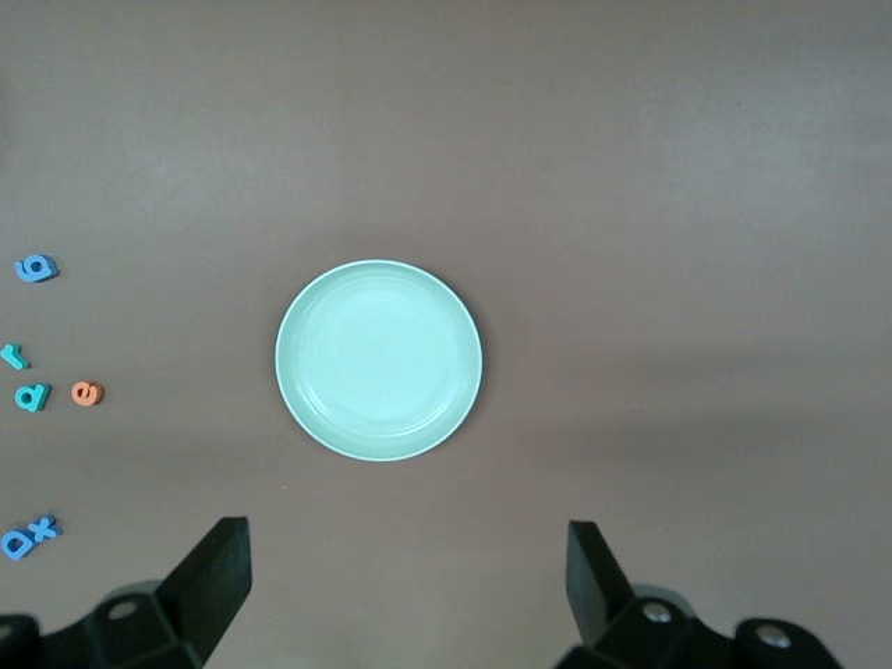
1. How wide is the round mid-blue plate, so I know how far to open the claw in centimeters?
approximately 19.8 cm
